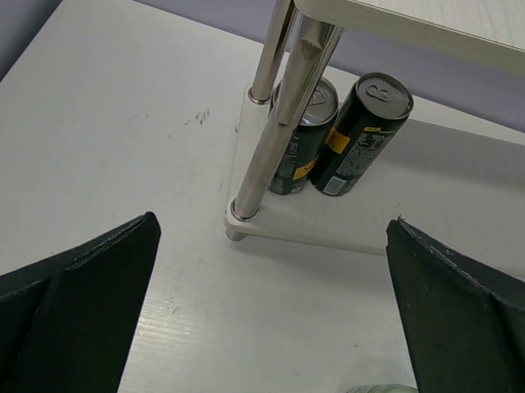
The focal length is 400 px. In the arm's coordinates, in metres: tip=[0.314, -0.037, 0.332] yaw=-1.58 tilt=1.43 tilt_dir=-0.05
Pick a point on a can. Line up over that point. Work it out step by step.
Can: at (376, 109)
Spot straight below the gripper: (196, 347)
Offset right in the image: about 0.113 m
Offset up in the image: about 0.168 m
Image right, in the arm's axes = (cos(yaw), sin(yaw)) = (cos(-1.58), sin(-1.58)) = (-0.009, -1.000)
Image up, in the arm's axes = (-sin(yaw), cos(yaw)) = (1.000, -0.009)
Move = offset right * image right + offset up * image up = 0.113 * (-0.009, -1.000) + 0.168 * (1.000, -0.009) = (0.167, -0.115) m
Goal = tip + move = (0.314, -0.037) + (0.167, -0.115) = (0.481, -0.152) m
Distance to move = sqrt(0.167^2 + (-0.115)^2) = 0.203 m
Lined up before the move (within 0.02 m)? 0.203 >= 0.02, so no
